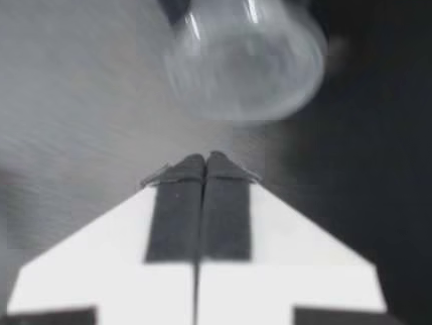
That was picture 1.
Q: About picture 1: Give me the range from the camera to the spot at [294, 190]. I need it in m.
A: 0.226 m
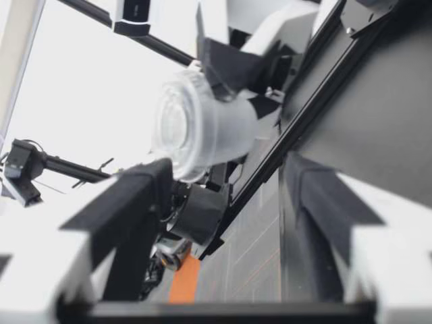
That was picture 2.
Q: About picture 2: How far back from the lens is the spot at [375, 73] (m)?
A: 0.516 m
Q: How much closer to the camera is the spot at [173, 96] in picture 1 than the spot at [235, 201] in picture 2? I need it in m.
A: 0.505 m
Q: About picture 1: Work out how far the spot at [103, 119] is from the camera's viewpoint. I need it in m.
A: 0.257 m
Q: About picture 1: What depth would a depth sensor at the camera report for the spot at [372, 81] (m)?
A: 0.225 m
